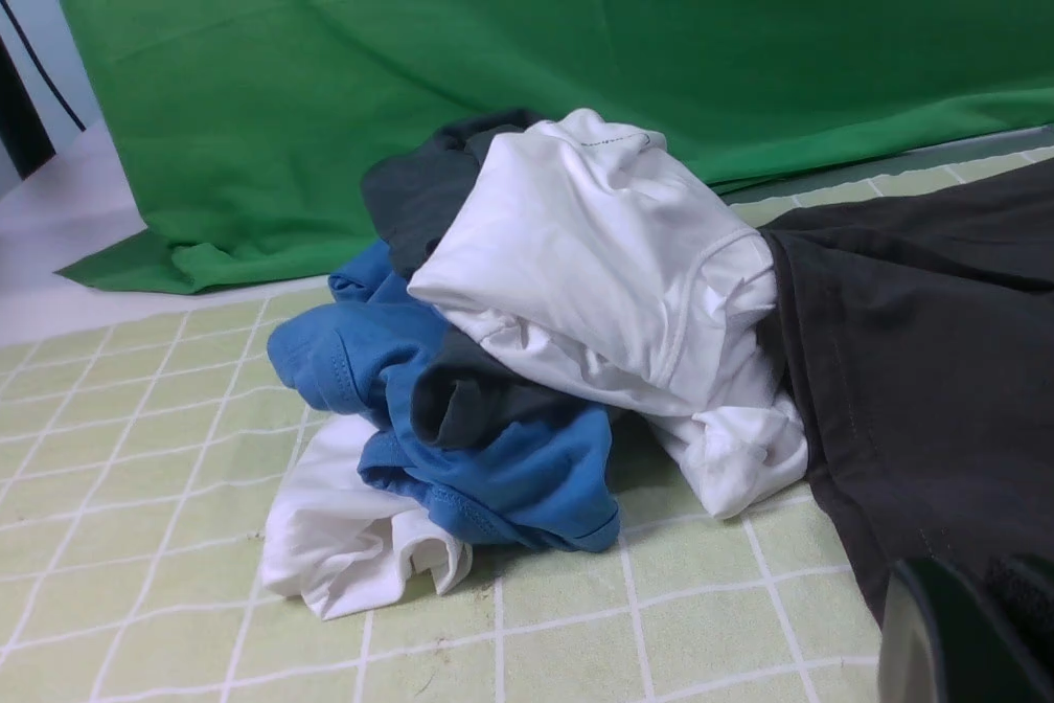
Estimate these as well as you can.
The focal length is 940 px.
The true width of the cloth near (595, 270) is 0.158 m.
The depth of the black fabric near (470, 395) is 0.333 m.
